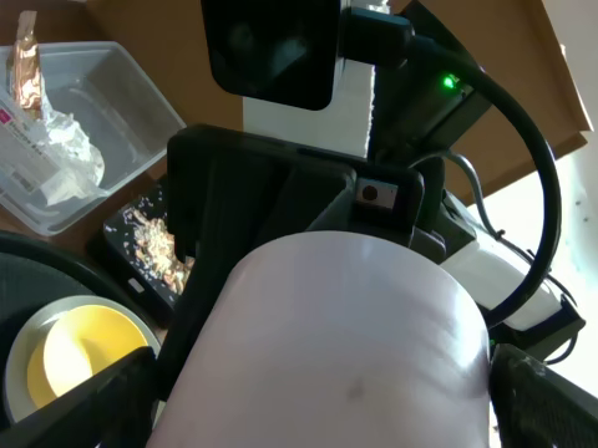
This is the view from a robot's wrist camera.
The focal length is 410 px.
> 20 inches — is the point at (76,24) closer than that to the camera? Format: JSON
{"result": false}
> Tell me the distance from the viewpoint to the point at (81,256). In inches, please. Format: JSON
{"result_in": 20.4}
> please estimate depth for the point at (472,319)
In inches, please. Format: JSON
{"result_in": 3.6}
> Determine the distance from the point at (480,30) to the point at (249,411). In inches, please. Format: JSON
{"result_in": 31.3}
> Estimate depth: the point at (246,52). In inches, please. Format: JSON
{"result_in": 5.3}
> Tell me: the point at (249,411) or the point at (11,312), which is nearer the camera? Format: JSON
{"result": "point at (249,411)"}
